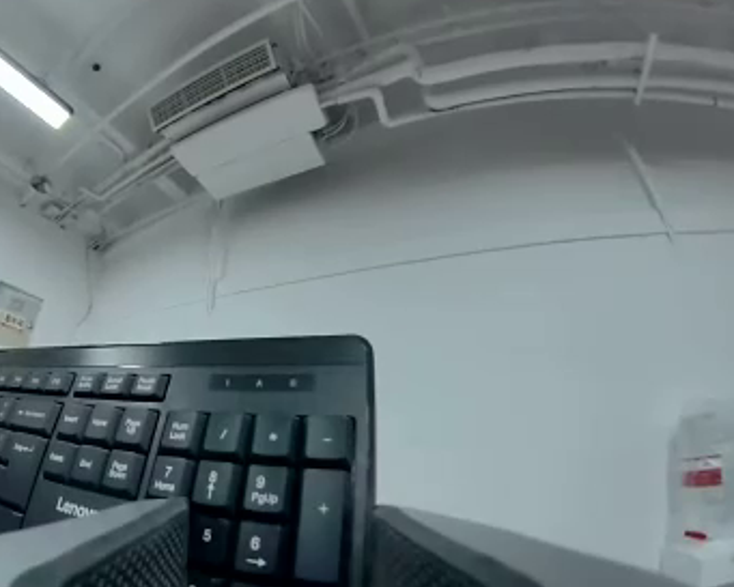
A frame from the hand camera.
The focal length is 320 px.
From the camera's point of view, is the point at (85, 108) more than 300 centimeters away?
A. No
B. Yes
A.
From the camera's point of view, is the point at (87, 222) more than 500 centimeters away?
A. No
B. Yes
A.
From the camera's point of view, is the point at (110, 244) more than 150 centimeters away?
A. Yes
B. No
A.
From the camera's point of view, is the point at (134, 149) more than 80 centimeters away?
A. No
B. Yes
B.
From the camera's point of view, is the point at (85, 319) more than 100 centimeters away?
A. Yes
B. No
A.
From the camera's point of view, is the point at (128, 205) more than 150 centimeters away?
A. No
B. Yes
B.
